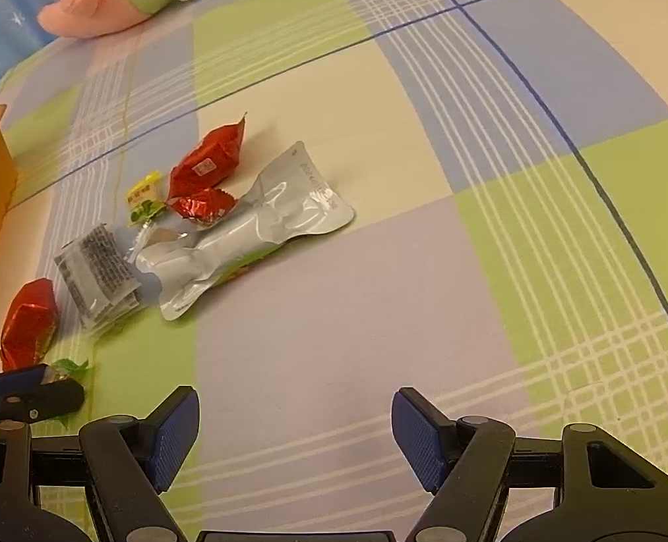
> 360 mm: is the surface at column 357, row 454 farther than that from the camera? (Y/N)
N
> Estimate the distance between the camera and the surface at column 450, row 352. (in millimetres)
203 mm
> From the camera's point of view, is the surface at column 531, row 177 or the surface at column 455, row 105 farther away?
the surface at column 455, row 105
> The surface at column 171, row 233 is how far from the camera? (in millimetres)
285 mm
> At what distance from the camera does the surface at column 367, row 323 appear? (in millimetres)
223 mm
